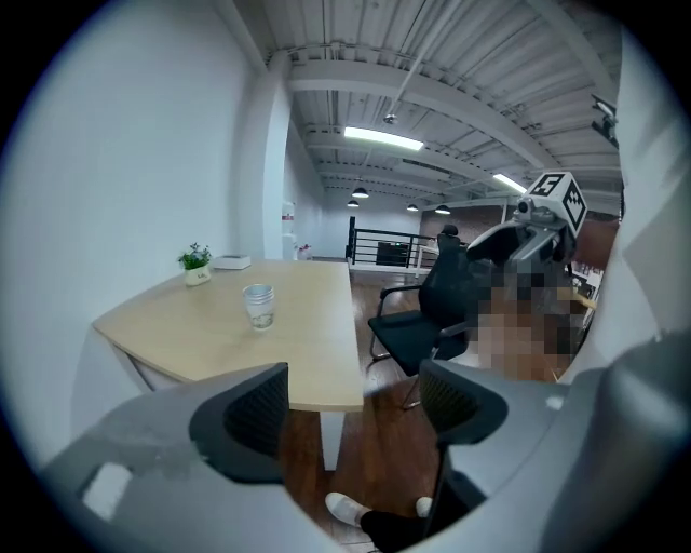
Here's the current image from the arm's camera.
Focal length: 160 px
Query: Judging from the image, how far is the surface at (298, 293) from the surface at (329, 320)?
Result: The vector from the surface at (298, 293) to the surface at (329, 320) has a length of 21.4 centimeters.
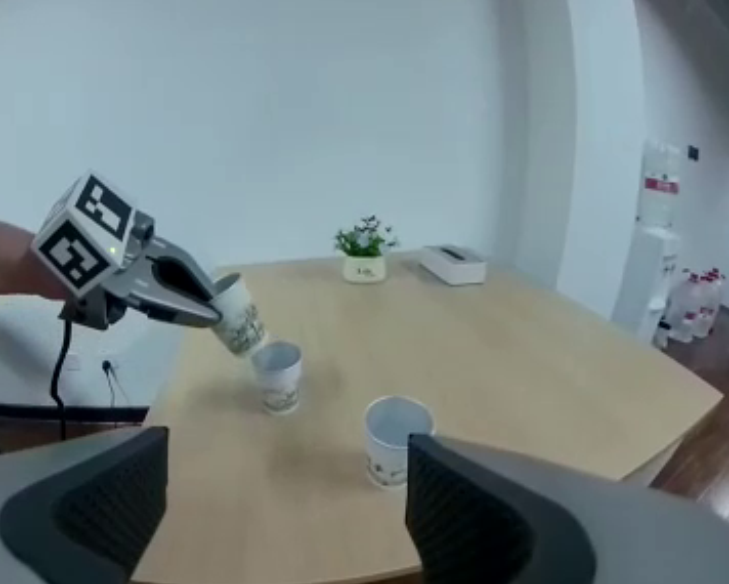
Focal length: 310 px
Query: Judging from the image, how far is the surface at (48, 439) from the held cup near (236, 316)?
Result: The vector from the surface at (48, 439) to the held cup near (236, 316) has a length of 161.3 centimeters.
